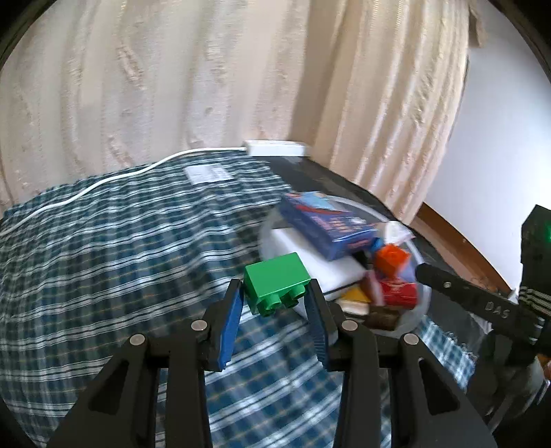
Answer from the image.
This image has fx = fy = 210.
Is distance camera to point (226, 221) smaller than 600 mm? Yes
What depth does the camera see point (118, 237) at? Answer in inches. Point (118, 237) sits about 8.8 in away.
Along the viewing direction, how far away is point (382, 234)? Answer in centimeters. I'd estimate 25.7 cm.
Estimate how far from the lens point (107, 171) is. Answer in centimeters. 33.2 cm or so.
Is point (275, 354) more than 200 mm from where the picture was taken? No
